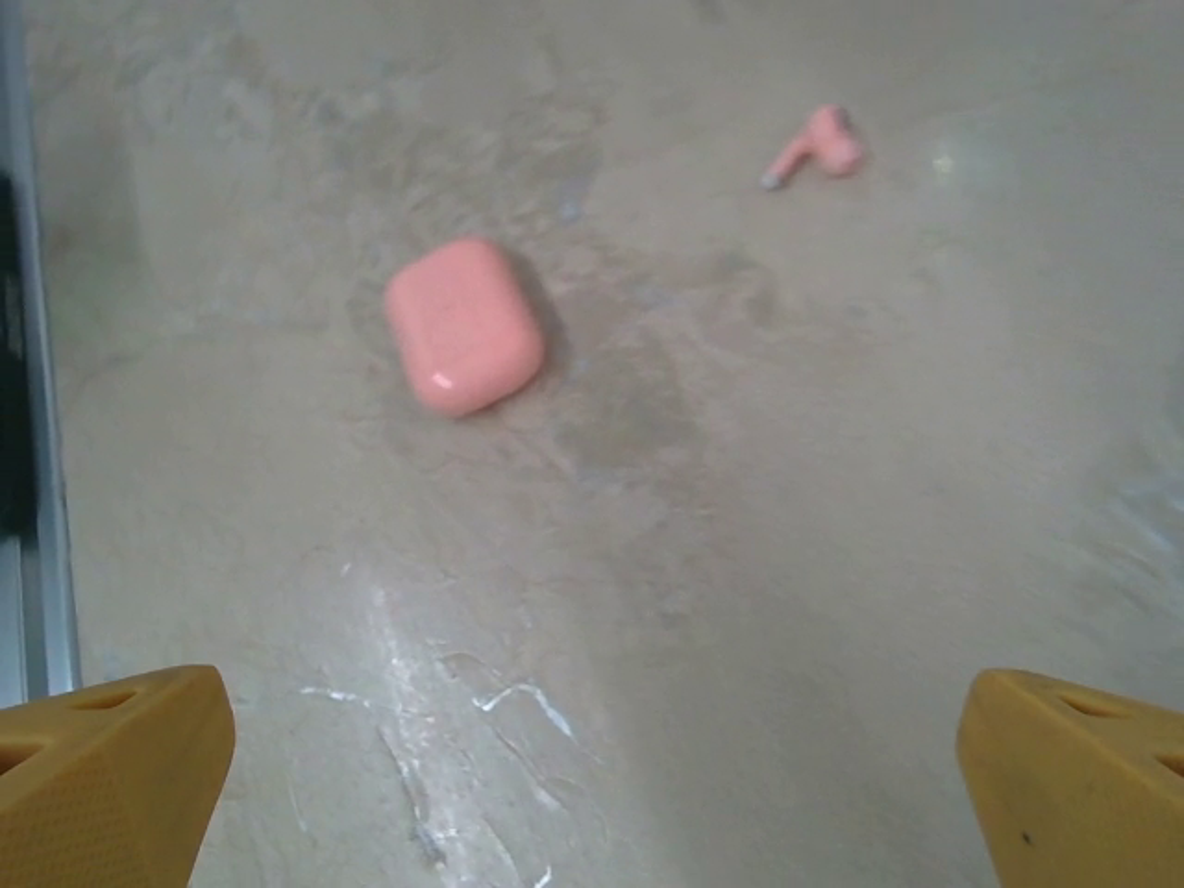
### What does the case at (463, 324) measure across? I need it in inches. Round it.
about 2 inches

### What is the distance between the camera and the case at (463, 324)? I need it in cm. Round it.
about 23 centimeters

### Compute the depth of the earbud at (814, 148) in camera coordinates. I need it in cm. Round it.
about 24 centimeters

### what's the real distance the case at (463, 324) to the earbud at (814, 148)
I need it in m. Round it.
about 0.13 meters

